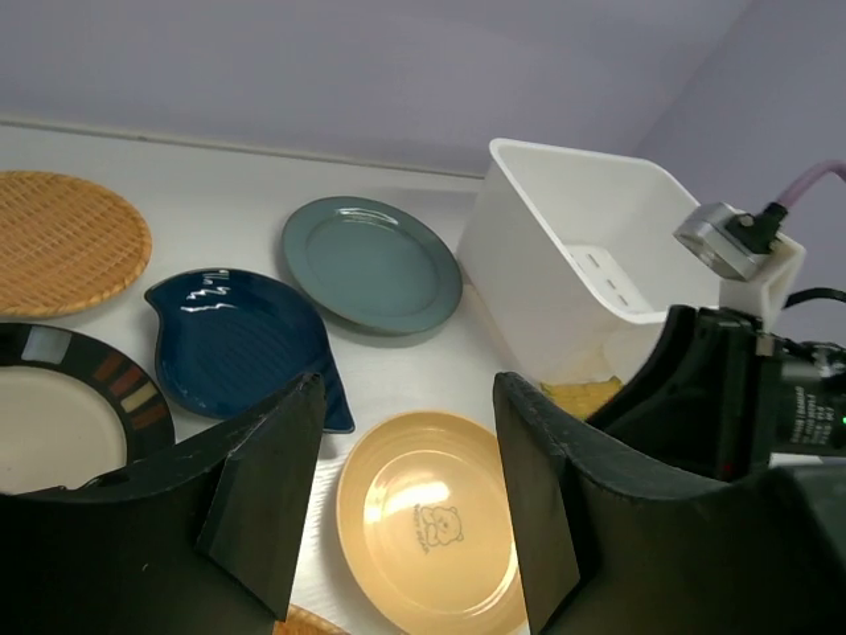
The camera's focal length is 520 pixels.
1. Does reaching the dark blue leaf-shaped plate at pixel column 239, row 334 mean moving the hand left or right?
Left
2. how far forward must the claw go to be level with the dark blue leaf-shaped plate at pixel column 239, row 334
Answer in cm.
About 21.3cm
